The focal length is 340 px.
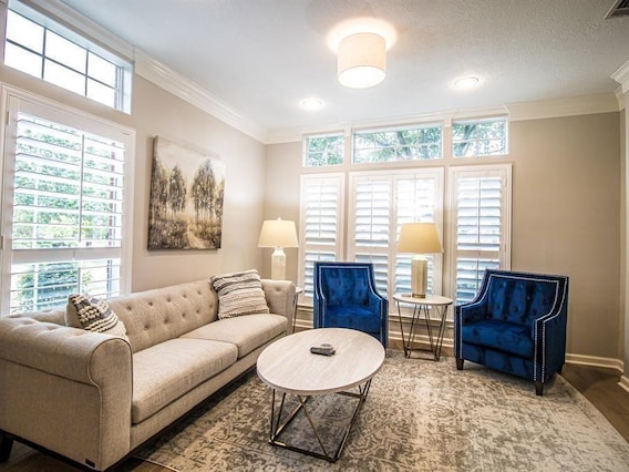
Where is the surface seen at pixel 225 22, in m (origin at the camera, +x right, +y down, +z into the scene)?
(-0.63, -1.51, 2.38)

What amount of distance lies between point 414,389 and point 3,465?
270 centimetres

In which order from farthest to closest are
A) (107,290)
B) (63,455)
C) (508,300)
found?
1. (508,300)
2. (107,290)
3. (63,455)

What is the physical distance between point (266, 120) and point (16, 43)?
106 inches

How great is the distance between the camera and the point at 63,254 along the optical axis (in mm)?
2242

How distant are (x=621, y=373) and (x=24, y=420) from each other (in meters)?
4.72

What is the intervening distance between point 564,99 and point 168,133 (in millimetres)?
4040

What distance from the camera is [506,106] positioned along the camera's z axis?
151 inches

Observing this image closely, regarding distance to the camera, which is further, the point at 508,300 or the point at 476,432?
the point at 508,300

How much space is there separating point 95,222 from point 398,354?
3.15 m

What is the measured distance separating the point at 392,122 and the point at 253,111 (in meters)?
1.74

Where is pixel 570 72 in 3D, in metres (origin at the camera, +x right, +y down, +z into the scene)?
(2.26, -1.44, 3.06)

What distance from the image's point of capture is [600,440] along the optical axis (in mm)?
2179

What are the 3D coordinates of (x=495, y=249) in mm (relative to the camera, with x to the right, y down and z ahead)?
(2026, 155, 3855)

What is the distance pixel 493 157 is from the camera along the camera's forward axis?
3.92 meters

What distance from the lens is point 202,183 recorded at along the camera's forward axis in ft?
11.5

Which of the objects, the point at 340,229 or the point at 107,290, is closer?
the point at 107,290

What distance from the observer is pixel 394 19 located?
7.59ft

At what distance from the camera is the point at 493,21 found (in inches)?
92.6

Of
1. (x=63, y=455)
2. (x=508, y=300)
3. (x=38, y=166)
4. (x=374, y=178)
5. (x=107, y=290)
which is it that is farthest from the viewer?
(x=374, y=178)

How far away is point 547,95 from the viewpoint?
3.57m

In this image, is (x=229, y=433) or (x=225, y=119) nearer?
(x=229, y=433)

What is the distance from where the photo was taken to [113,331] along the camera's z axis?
2.04m
